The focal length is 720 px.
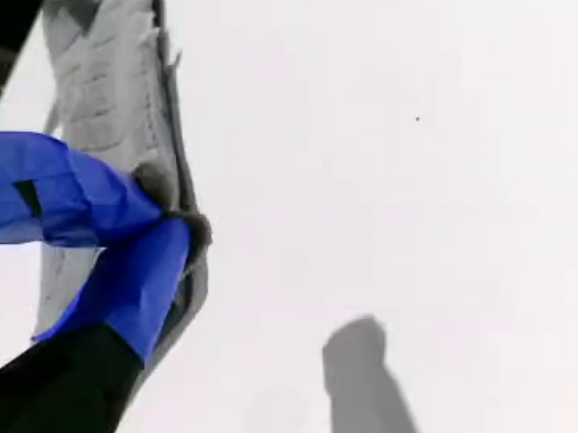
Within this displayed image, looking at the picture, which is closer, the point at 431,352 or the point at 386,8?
the point at 431,352

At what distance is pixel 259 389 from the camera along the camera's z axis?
0.177 metres

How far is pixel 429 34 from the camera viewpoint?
0.519 feet

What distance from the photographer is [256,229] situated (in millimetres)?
200

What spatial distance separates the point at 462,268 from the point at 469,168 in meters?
0.019

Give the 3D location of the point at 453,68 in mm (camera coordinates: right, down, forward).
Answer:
(34, -31, 149)

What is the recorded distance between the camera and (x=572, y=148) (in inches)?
4.71

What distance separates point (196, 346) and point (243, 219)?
0.040m

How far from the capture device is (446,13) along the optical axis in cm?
15.5

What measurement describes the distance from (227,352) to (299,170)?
5.3cm

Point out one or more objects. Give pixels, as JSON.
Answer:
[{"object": "towel", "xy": [107, 73]}]

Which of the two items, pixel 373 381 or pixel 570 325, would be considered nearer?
pixel 570 325

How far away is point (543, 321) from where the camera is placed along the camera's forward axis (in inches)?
4.59

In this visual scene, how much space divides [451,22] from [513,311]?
65 mm

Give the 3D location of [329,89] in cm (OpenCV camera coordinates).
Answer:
(1.1, -3.3, 18.7)

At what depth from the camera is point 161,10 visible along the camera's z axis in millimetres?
336

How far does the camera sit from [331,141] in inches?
7.06

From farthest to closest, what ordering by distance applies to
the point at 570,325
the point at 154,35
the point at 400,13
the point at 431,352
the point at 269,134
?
the point at 154,35, the point at 269,134, the point at 400,13, the point at 431,352, the point at 570,325
